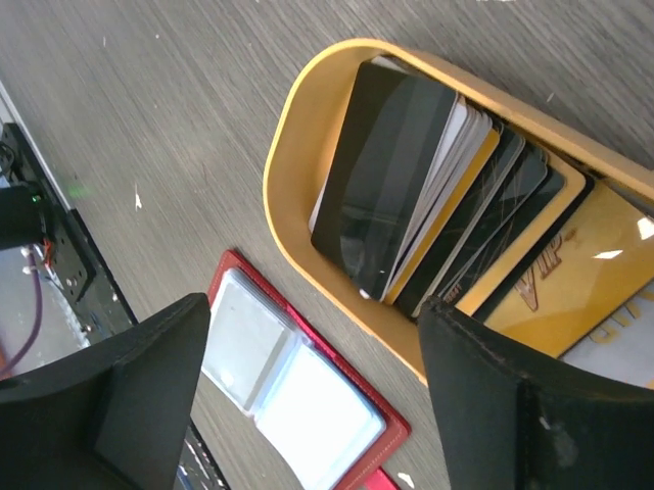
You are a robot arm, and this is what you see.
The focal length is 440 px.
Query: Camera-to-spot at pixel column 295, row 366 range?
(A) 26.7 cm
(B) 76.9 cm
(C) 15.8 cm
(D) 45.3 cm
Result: (A) 26.7 cm
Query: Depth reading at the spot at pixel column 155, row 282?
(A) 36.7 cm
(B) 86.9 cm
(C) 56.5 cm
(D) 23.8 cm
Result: (A) 36.7 cm
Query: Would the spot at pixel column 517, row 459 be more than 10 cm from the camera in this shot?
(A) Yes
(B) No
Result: (B) No
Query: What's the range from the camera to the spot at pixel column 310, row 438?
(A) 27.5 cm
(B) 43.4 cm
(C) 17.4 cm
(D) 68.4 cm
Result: (A) 27.5 cm
